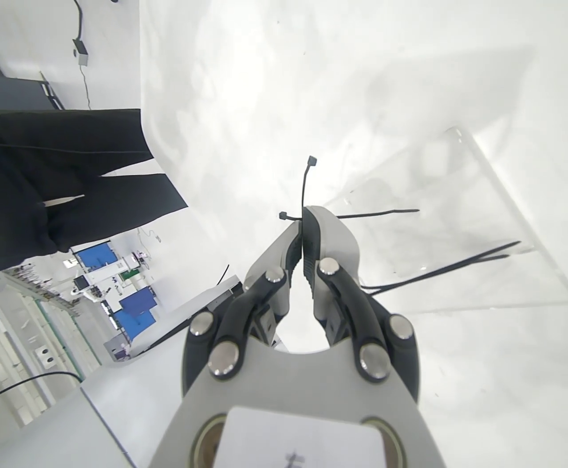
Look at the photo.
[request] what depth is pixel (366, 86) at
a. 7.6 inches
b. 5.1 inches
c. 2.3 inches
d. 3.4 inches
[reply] b
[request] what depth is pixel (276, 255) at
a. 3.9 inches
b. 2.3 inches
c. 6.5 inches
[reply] a
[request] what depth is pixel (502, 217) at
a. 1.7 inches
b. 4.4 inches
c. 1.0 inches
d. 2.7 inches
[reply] b
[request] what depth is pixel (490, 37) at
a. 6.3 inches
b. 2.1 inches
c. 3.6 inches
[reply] c
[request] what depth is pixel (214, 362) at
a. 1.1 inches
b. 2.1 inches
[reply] b
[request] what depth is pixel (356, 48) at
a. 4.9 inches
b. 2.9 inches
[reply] a
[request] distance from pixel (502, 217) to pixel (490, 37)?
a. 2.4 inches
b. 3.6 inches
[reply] b
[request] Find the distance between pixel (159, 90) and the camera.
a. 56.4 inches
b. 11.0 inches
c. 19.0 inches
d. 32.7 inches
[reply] b
